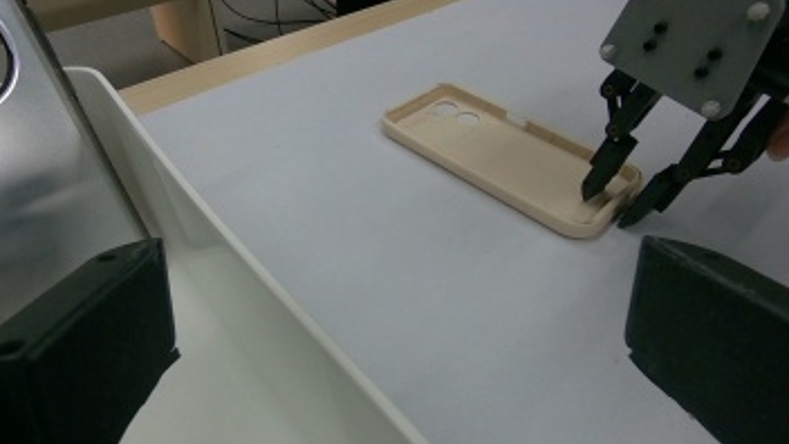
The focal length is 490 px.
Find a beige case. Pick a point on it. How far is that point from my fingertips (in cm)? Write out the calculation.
Where the fingertips would meet: at (401, 252), depth: about 11.4 cm
Beige case: at (514, 158), depth: about 33.6 cm
Ahead = object depth - fingertip depth = 33.6 - 11.4 = 22.2 cm
Right of the fingertips: about 9.7 cm
Down from the fingertips: about -5.0 cm
Total distance = sqrt(ahead^2 + right^2 + down^2) = sqrt(22.2^2 + 9.7^2 + (-5.0)^2) = 24.7 cm
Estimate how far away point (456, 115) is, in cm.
37.6
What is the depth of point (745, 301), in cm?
6.5
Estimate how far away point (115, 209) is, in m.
0.244
